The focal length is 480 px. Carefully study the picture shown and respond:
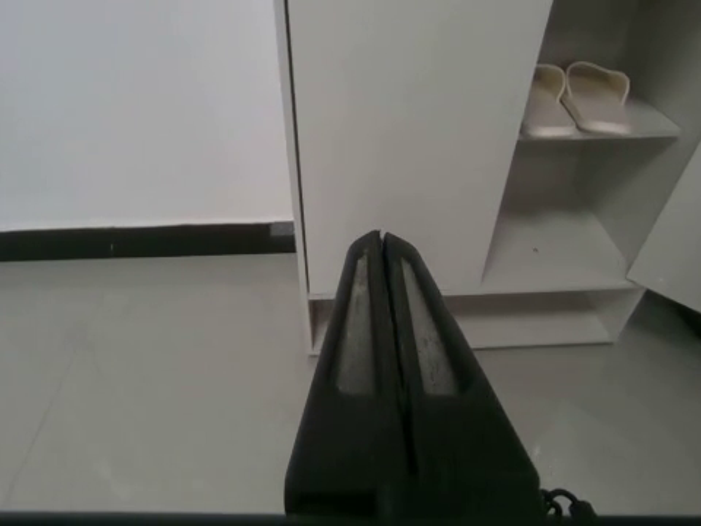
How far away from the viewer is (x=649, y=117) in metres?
0.651

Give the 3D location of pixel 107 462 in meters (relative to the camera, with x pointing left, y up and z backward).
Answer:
(0.337, -0.276, -0.655)

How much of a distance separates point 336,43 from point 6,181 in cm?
70.2

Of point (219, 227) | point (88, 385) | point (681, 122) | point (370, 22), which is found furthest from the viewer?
point (219, 227)

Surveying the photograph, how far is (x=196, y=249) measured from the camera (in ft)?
3.050

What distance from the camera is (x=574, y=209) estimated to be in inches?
32.96

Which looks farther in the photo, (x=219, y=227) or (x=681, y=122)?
(x=219, y=227)

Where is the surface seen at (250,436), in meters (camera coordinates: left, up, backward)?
(0.144, -0.247, -0.683)

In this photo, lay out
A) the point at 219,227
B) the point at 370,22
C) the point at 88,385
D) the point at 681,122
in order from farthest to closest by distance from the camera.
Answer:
the point at 219,227 > the point at 88,385 > the point at 681,122 > the point at 370,22

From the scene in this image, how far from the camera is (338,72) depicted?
46.9cm

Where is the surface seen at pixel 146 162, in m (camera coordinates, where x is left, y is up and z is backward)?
(0.351, 0.172, -0.822)

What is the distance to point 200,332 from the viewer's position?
811mm

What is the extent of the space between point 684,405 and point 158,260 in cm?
92.8

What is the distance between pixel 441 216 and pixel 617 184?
1.153 feet

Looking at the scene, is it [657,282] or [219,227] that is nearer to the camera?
[657,282]

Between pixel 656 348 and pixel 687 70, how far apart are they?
43.6 cm

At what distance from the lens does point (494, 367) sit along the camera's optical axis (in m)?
0.761

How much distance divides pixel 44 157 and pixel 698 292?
3.362ft

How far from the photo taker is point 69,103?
75.0 cm

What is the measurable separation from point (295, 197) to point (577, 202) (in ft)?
1.815

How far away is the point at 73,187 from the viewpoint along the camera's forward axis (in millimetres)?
844

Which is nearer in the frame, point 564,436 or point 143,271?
point 564,436

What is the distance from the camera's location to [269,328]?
81.9 centimetres
